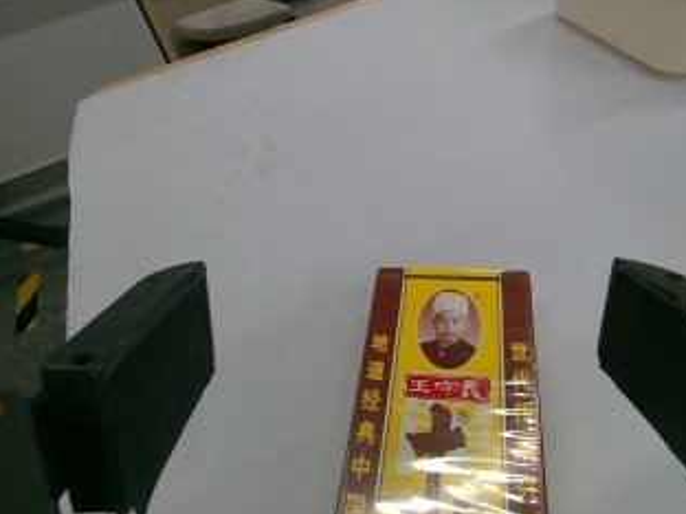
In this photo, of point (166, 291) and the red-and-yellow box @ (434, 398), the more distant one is the red-and-yellow box @ (434, 398).
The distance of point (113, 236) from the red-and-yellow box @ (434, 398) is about 20.7 centimeters.
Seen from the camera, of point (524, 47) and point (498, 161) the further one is point (524, 47).
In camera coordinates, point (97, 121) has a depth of 36.2 centimeters.
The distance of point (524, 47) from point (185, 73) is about 26.2 centimeters.
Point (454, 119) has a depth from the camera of 28.8 centimeters.
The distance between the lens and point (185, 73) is 39.0 centimeters.
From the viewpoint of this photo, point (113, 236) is 27.1 centimeters away.
